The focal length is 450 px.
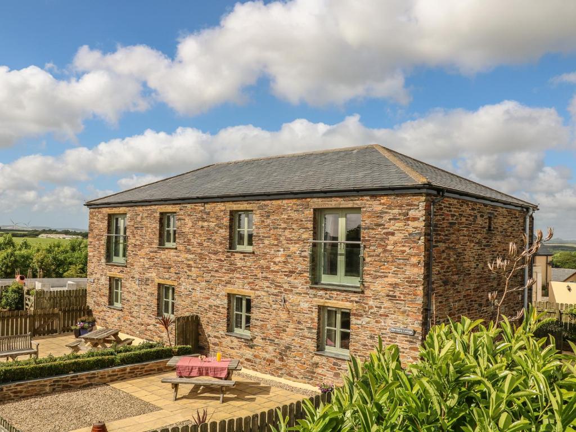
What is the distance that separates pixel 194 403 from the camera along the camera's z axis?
37.5 ft

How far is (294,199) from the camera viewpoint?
43.7 ft

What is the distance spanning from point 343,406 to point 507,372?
1682 mm

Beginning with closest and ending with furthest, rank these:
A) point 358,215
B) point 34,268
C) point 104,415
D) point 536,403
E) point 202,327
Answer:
point 536,403 → point 104,415 → point 358,215 → point 202,327 → point 34,268

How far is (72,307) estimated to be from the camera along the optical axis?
65.9 feet

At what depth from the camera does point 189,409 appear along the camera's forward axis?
36.0ft

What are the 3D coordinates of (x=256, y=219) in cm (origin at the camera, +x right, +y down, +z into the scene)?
(-101, 10, 1431)

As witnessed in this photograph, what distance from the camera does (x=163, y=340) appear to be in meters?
16.9

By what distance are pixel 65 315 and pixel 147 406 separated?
10645 mm

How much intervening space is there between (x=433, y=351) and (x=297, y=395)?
7834 mm

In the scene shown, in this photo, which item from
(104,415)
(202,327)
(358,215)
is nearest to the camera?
(104,415)

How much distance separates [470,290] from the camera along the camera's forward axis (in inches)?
514

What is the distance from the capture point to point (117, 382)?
12961 mm

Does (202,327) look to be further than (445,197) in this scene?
Yes

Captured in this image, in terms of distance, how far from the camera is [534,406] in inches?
169

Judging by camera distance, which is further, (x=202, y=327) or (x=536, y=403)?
(x=202, y=327)

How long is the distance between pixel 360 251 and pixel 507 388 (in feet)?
25.7

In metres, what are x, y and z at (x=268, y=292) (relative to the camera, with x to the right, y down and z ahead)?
(-0.61, 2.34, 13.84)

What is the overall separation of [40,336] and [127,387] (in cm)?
840

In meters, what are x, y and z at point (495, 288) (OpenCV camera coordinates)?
(6.64, 2.33, 14.41)

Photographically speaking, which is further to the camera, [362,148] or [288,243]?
[362,148]

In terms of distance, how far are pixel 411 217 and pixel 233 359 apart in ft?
23.1

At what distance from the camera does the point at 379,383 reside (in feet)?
17.3
